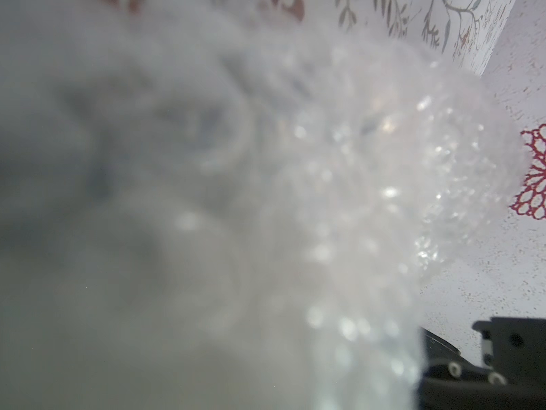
Looking through the camera, the spot at x=528, y=106 is about 16 inches away.
The distance from the camera to the spot at x=539, y=183 is 17 inches.
From the look of it, the spot at x=493, y=286 is 20 inches from the camera.
Measured from the camera, the closer of the spot at x=291, y=341 and the spot at x=544, y=258 is the spot at x=291, y=341.
The camera sees the spot at x=505, y=57 at a depth of 17 inches.
The spot at x=505, y=57 and the spot at x=493, y=286 are 18 inches apart.
